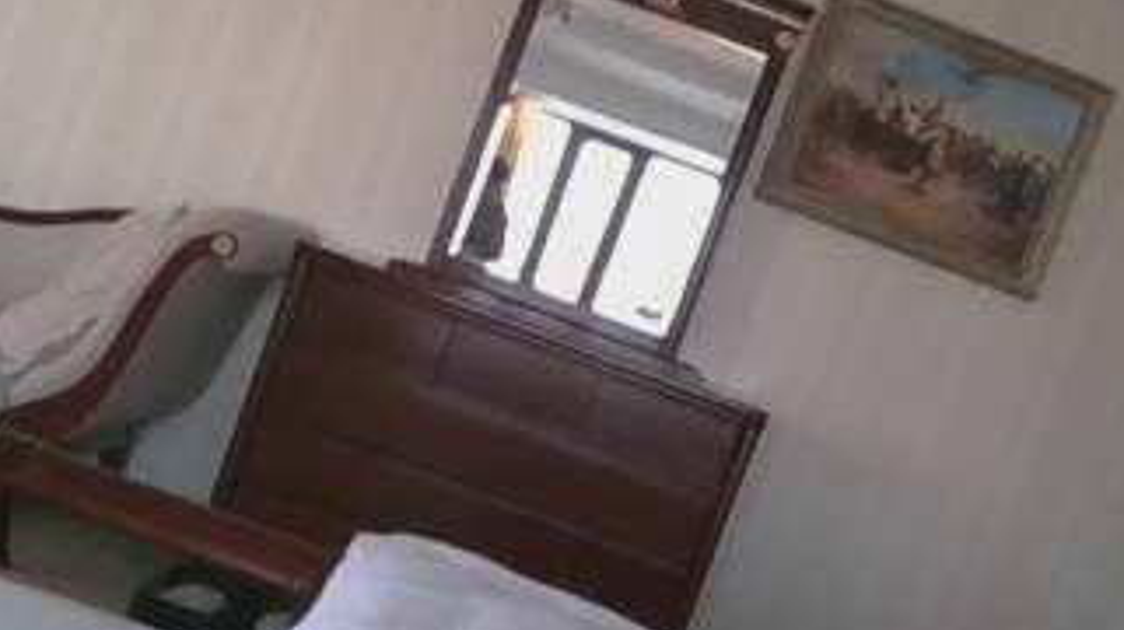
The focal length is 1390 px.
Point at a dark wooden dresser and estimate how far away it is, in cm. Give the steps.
Pixel: (414, 407)
Edge pixels: (260, 368), (721, 525)
Span in the image = √((721 − 260)² + (525 − 368)²) = 487 px
Real span ≈ 113.9 cm
Depth = focal length × real span / span in the image = 1390 × 113.9 / 487 = 325.1 cm
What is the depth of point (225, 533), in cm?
173.1
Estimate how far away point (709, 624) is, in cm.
374.8
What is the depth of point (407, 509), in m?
3.250
